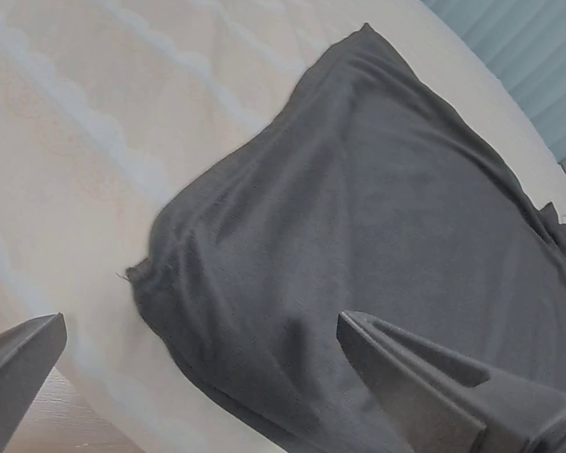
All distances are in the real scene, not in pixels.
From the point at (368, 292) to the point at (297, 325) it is 0.051m.
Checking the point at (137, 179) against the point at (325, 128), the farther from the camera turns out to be the point at (325, 128).
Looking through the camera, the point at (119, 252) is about 0.110m away.
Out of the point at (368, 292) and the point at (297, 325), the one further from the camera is the point at (368, 292).
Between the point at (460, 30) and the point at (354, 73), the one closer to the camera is the point at (354, 73).
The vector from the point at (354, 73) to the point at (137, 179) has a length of 0.230m.
